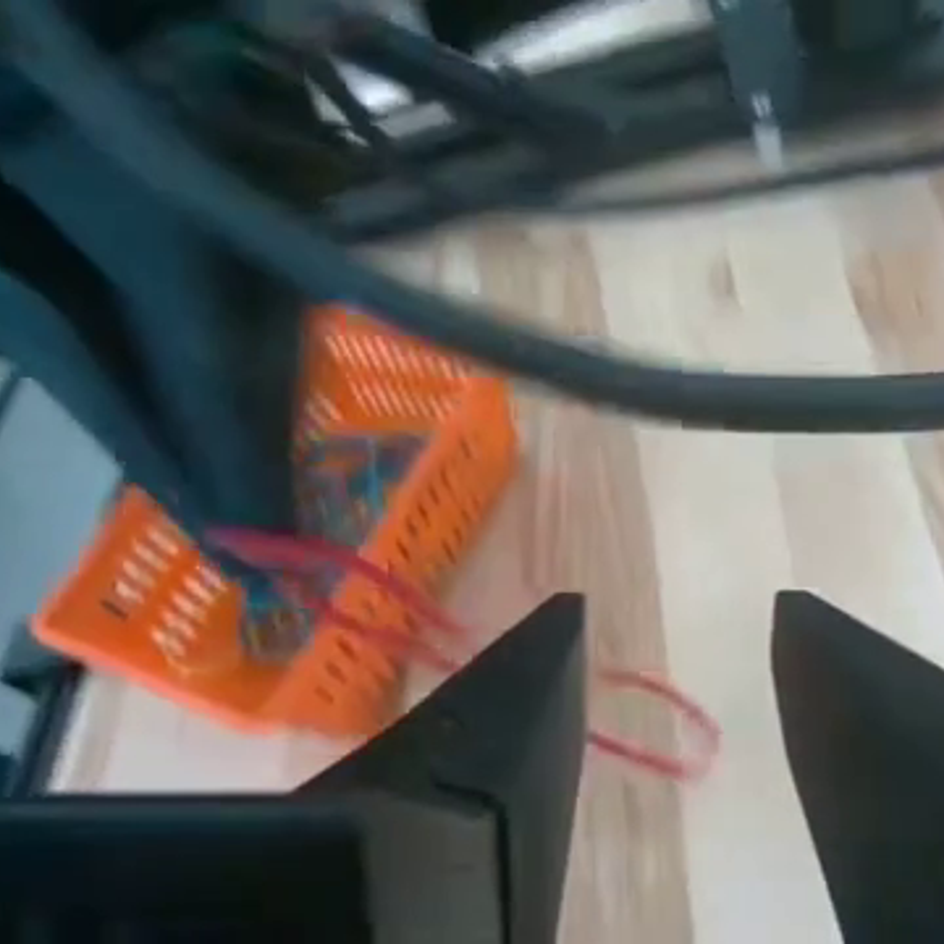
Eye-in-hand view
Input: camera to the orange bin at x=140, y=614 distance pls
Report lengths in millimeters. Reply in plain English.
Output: 302 millimetres.
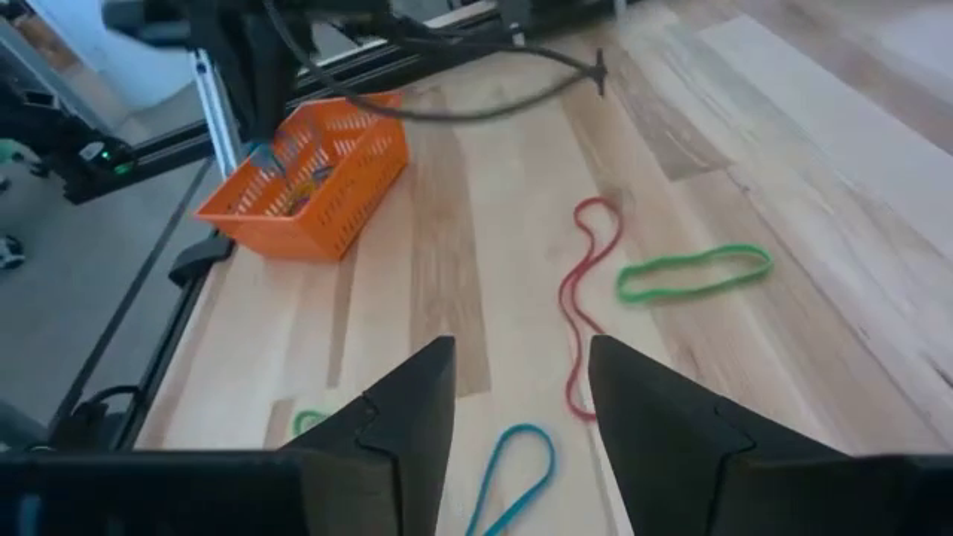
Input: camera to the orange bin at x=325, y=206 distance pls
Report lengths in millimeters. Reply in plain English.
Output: 331 millimetres.
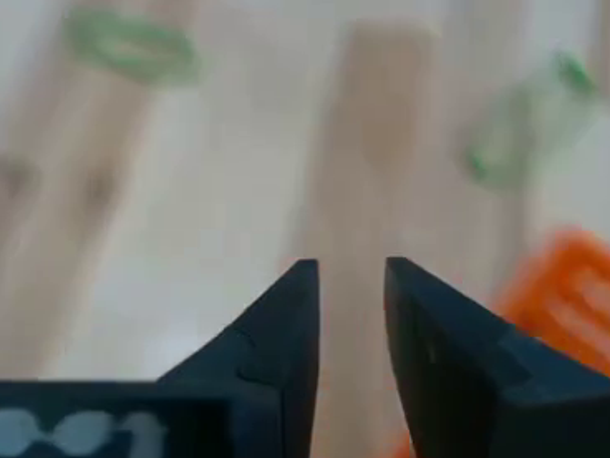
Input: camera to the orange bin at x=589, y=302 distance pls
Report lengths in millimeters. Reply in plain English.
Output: 183 millimetres.
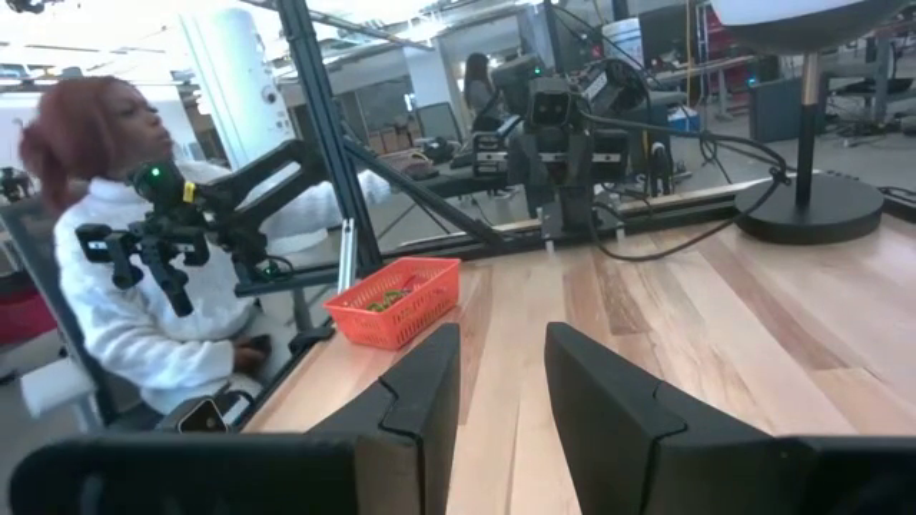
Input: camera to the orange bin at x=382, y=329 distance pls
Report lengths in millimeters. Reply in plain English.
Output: 518 millimetres.
